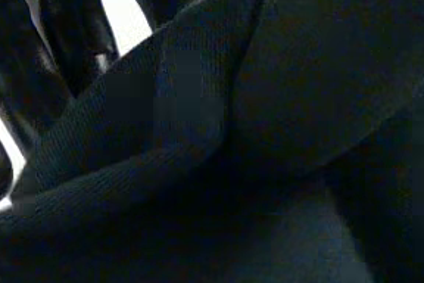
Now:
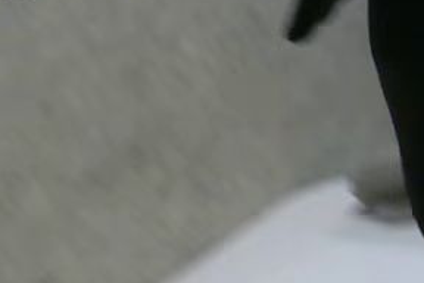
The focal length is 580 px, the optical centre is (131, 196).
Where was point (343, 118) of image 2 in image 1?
out of view
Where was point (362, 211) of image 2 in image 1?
out of view
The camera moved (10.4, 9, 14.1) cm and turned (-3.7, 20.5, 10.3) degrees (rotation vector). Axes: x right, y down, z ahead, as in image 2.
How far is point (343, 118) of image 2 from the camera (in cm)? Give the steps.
In image 1: out of view, so can't triangulate
Estimated depth ≈ 96.9 cm
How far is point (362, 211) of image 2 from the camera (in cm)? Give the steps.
In image 1: out of view, so can't triangulate
Estimated depth ≈ 63.0 cm
